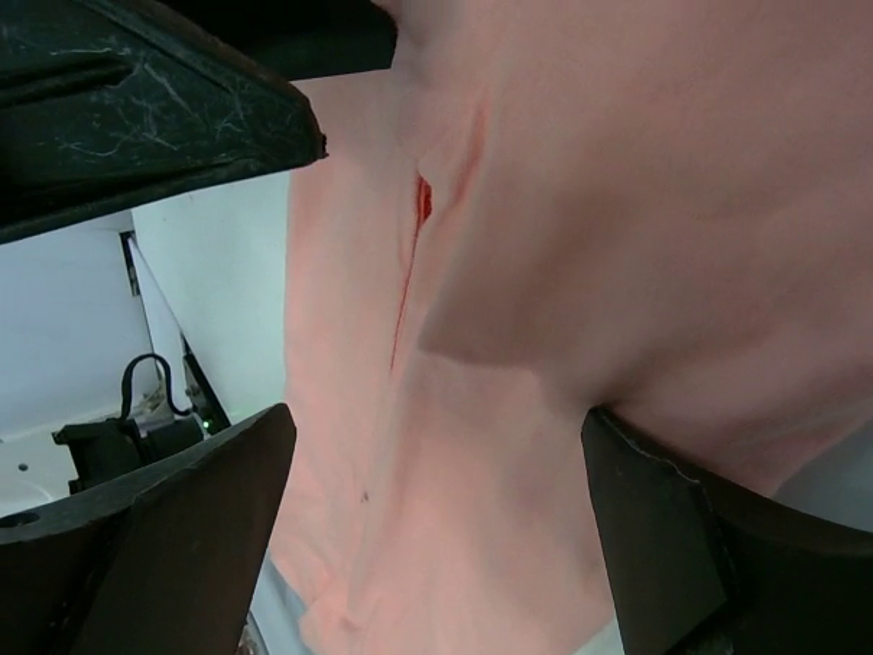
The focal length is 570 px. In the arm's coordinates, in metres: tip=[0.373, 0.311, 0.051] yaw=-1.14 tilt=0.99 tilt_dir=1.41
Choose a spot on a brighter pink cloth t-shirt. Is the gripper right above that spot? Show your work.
Brighter pink cloth t-shirt: pixel (646, 208)
Where the gripper would land: (516, 390)
Error right in the picture ≈ 0.039 m
Error up in the picture ≈ 0.057 m
Picture right, in the arm's axes = (cos(yaw), sin(yaw)) = (cos(-1.14), sin(-1.14)) = (0.418, -0.909)
Picture up, in the arm's axes = (-sin(yaw), cos(yaw)) = (0.909, 0.418)
Move = error right * picture right + error up * picture up = 0.039 * (0.418, -0.909) + 0.057 * (0.909, 0.418) = (0.068, -0.012) m
Goal = tip + move = (0.373, 0.311) + (0.068, -0.012) = (0.441, 0.299) m
Distance to move = sqrt(0.068^2 + (-0.012)^2) = 0.069 m
Lined up (within 0.02 m)? 0.069 >= 0.02, so no
